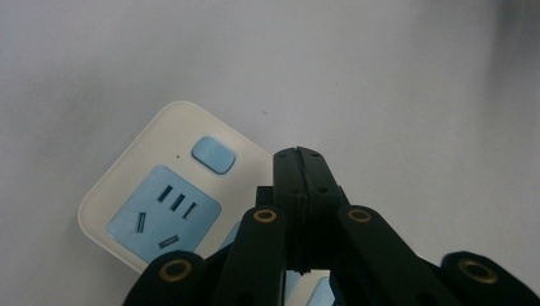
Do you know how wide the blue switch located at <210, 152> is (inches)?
0.5
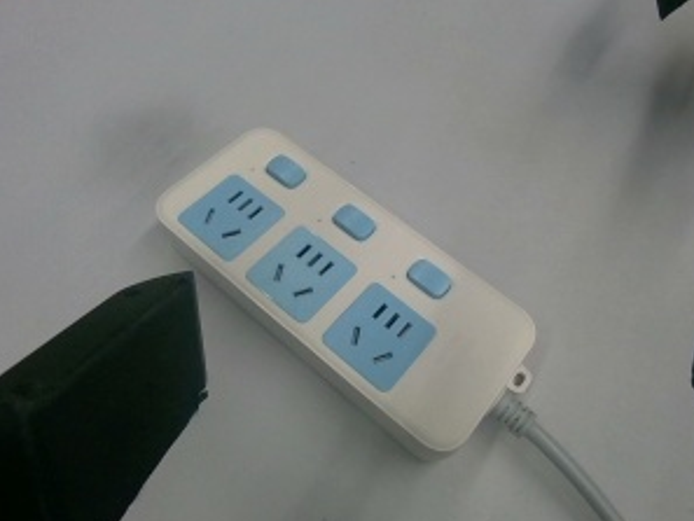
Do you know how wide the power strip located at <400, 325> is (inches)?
2.8
